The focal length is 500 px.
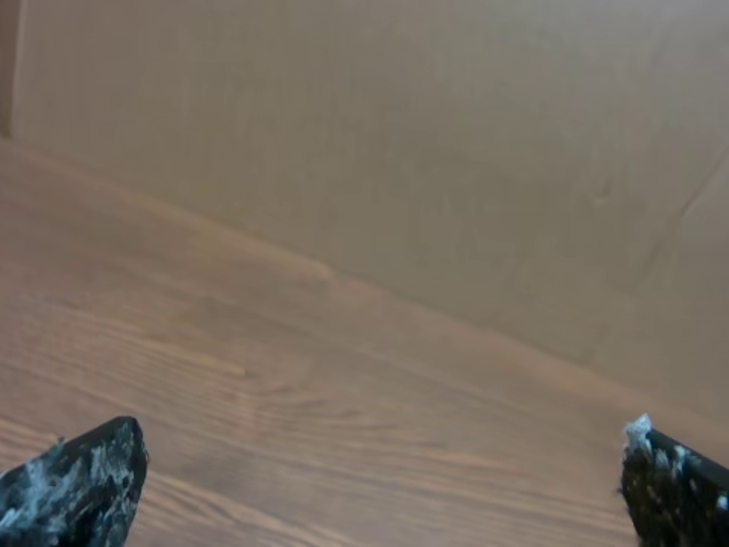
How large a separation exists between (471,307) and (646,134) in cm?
29.5

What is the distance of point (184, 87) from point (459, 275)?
0.409m

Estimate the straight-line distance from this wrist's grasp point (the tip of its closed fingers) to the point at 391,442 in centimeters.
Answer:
33.6

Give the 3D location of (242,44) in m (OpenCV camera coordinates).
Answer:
(-0.139, -0.261, 0.569)

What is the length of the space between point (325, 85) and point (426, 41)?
4.87 inches

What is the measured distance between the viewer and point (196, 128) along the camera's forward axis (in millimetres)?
615

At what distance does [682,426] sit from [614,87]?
0.438 metres

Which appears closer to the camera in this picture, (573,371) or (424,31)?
(424,31)

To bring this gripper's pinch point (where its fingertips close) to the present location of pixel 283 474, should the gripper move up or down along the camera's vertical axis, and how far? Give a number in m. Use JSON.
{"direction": "down", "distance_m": 0.108}

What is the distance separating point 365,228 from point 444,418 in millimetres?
270

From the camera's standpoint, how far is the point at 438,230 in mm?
624

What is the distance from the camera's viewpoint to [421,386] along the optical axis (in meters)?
0.496

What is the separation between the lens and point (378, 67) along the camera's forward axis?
559 millimetres

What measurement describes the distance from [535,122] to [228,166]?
1.232ft

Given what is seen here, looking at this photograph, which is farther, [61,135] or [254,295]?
[61,135]

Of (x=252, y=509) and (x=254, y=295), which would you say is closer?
(x=252, y=509)

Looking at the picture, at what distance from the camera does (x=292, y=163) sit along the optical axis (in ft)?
2.018

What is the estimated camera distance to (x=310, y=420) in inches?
15.92

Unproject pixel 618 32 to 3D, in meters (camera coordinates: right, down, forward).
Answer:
(0.273, -0.259, 0.512)

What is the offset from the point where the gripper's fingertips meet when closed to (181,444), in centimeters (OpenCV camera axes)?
(-13.0, 8.3, 24.9)

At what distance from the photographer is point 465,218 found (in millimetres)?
613

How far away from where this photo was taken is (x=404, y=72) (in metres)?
0.556

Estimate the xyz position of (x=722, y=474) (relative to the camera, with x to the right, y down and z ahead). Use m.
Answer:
(0.053, 0.030, 0.070)

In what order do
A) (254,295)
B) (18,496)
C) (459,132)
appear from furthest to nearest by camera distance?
(459,132), (254,295), (18,496)

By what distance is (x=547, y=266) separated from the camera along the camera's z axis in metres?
0.624

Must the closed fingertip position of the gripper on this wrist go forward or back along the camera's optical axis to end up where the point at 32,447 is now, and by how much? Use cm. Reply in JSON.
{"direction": "forward", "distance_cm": 21.2}

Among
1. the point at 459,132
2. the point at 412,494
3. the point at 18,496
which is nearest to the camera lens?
the point at 18,496
